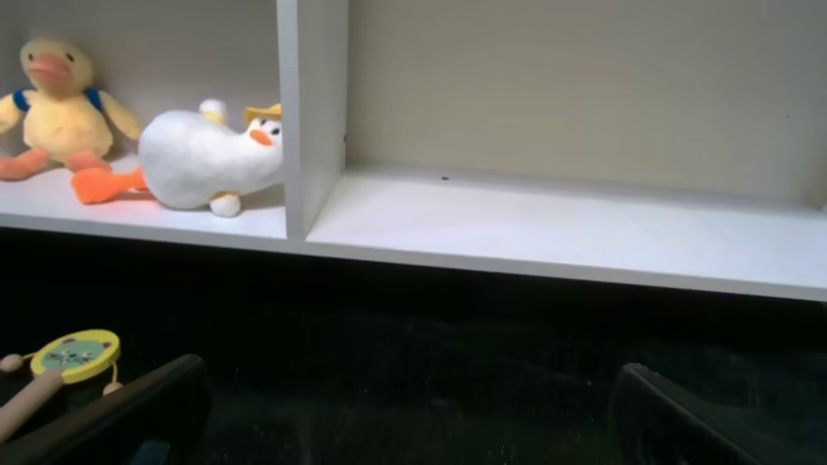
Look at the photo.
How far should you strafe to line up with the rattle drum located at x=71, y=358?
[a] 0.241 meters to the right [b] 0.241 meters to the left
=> b
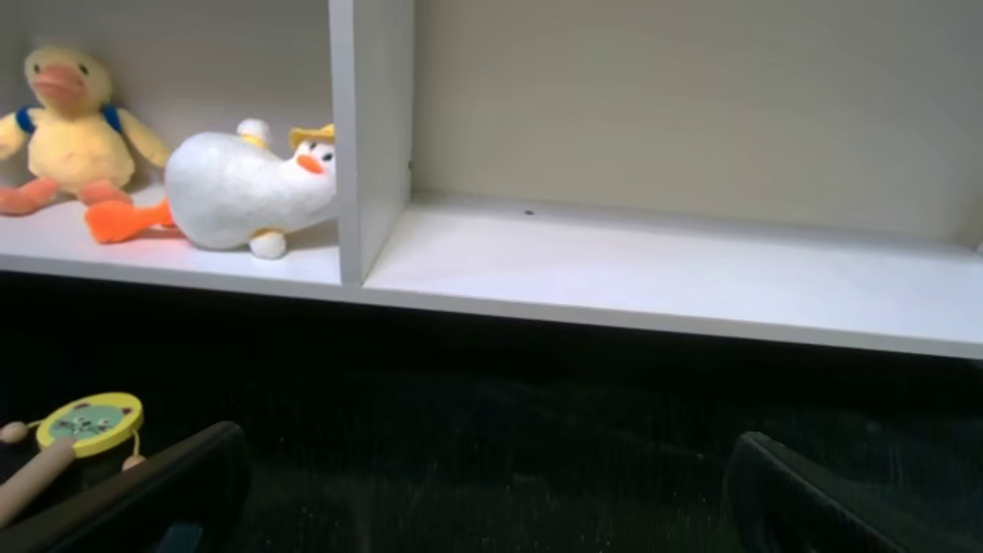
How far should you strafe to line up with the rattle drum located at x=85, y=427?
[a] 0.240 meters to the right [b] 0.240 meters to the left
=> b
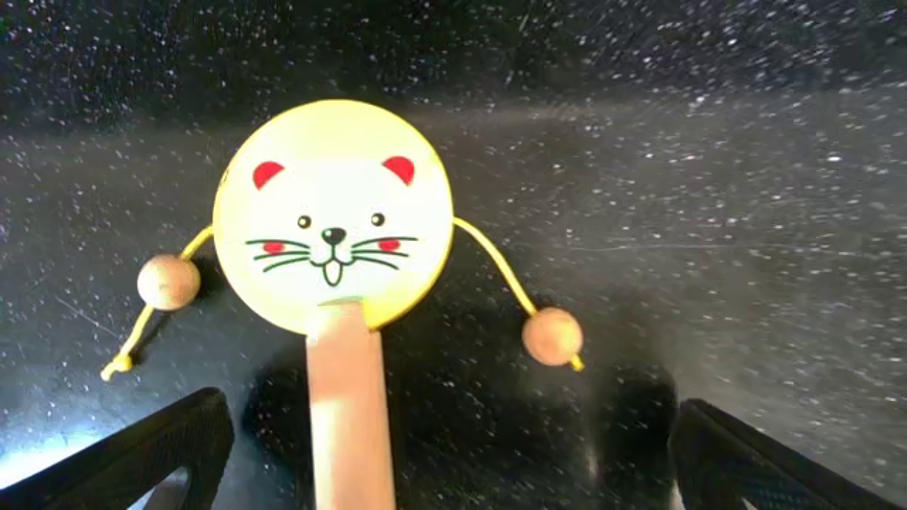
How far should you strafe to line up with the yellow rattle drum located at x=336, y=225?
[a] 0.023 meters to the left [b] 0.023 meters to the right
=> a
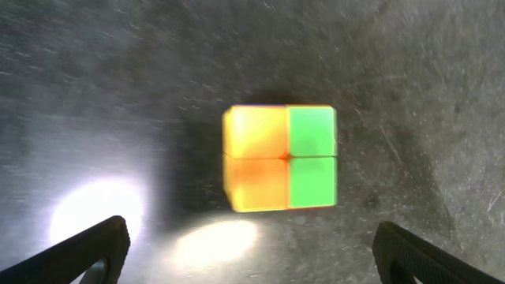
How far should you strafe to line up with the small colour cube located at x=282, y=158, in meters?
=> 0.014 meters to the right
